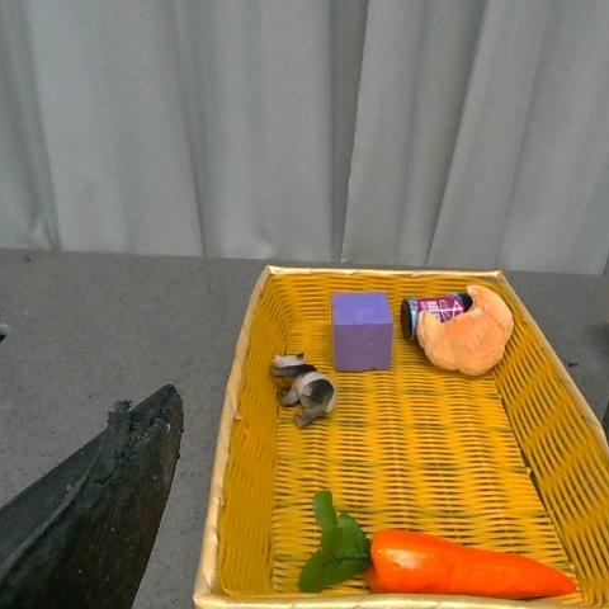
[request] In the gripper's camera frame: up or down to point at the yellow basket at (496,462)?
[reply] Down
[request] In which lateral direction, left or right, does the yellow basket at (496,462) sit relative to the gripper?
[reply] Right
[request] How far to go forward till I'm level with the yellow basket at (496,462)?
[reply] 23.1 cm
